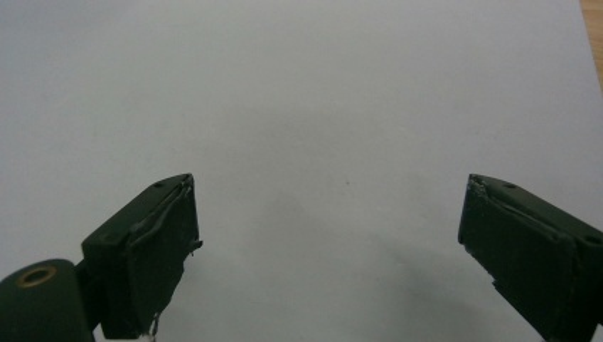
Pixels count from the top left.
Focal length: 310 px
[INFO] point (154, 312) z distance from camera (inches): 2.7
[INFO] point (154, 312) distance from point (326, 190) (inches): 3.2
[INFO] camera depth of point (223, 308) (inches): 4.2
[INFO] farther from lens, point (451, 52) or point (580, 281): point (451, 52)
